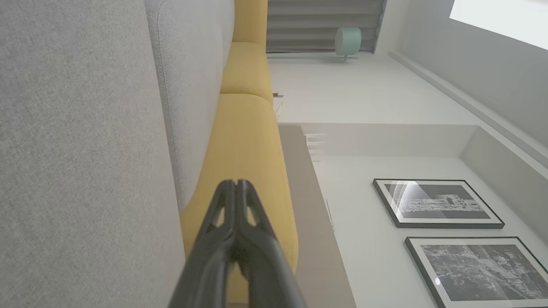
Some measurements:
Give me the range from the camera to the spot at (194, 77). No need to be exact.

0.7 meters

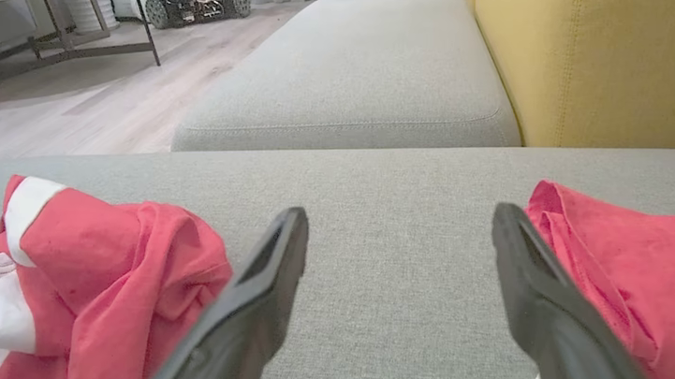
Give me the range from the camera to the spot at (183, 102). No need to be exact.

1.9 meters

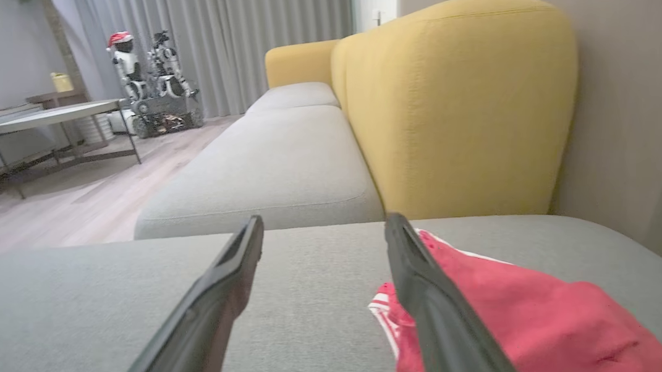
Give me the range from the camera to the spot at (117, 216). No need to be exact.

1.4 meters

